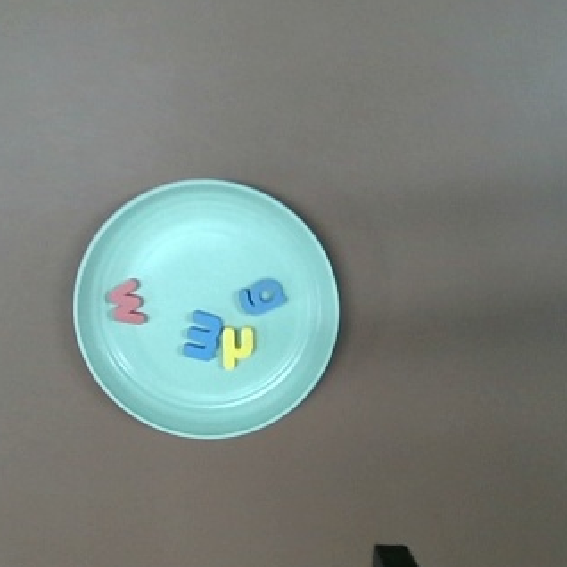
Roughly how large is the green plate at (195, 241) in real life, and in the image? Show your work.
True span ≈ 19.9 cm
Opposite edges: (73, 309), (337, 309)
Apparent span = 337 - 73 = 264 px
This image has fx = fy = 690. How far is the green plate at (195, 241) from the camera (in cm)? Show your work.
Distance from the camera = focal length · true span / apparent span = 690 · 19.9 / 264 = 52.0 cm
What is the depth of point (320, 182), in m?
0.521
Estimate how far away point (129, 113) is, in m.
0.516
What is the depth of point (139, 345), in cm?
55.1
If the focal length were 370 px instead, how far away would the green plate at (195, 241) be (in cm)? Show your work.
Distance from the camera = focal length · true span / apparent span = 370 · 19.9 / 264 = 27.9 cm
